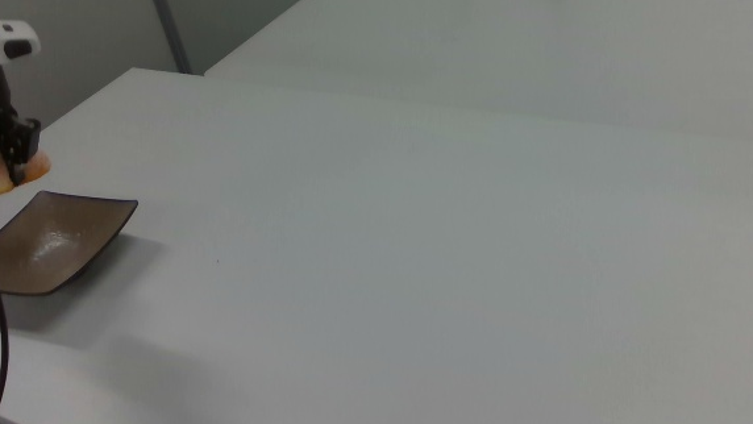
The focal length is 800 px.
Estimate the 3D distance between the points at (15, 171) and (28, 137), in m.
0.072
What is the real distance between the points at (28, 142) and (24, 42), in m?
0.133
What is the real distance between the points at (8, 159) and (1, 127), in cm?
5.3
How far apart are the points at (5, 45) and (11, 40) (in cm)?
0.9
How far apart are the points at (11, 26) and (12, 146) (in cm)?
16.7
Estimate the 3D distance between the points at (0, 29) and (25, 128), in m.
0.128
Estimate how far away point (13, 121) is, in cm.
103.8
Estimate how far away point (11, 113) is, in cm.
104.1
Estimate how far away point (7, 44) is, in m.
0.989
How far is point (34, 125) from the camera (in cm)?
104.5
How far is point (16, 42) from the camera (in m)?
0.996
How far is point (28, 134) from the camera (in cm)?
103.6
